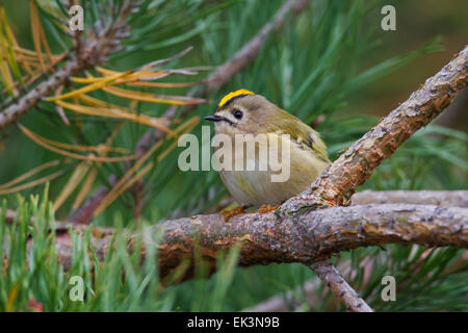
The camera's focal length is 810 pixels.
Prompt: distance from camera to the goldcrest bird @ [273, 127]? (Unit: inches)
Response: Around 15.0 in.

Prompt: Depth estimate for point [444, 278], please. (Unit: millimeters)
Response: Estimated at 302 mm.

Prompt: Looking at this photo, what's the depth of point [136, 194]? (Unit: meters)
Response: It's 0.340 m away.

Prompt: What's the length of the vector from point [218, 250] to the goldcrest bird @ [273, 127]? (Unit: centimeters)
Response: Roughly 11.7 cm in a straight line.

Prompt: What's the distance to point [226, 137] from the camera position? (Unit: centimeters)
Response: Estimated at 38.1 cm.

